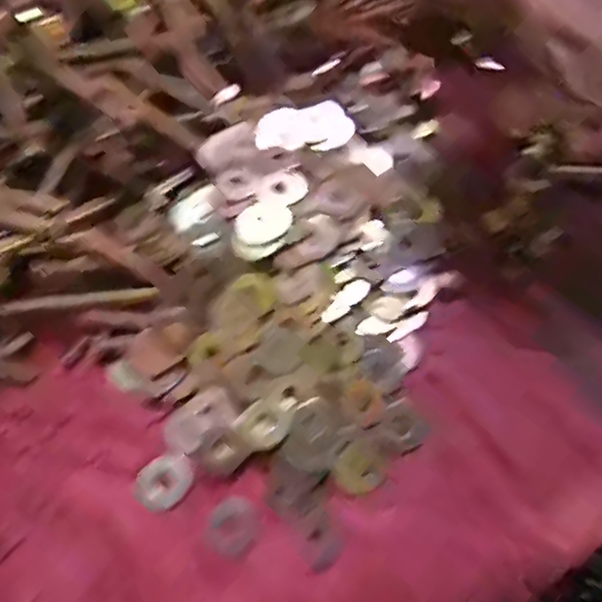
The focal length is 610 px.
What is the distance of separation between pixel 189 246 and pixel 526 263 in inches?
7.66

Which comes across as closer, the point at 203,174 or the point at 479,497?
the point at 479,497

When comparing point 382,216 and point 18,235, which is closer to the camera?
point 18,235

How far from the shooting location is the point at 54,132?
328 mm

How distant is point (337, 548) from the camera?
0.290m

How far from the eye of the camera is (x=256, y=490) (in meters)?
0.297

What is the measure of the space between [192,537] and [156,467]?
0.126 ft

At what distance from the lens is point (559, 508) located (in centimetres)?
29.9

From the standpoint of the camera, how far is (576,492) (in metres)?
0.301

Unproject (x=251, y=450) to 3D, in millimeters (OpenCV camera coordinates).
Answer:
(-25, 75, 303)

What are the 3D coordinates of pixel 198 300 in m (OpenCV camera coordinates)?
(-0.056, 0.000, 0.331)

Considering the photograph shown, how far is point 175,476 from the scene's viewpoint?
0.301m

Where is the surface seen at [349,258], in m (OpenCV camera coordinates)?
(0.027, -0.023, 0.334)

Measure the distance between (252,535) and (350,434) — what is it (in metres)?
0.068

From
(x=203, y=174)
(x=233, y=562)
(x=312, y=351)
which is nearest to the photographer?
(x=233, y=562)

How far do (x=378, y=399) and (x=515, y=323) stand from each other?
9.1 cm

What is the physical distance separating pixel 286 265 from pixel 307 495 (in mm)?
119

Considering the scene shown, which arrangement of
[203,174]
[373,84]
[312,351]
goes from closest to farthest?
[312,351] < [203,174] < [373,84]

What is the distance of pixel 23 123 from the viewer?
1.066 feet

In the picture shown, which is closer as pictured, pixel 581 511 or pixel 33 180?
pixel 581 511

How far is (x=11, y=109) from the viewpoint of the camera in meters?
0.323

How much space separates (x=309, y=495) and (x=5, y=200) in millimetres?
222

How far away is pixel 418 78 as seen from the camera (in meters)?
0.385
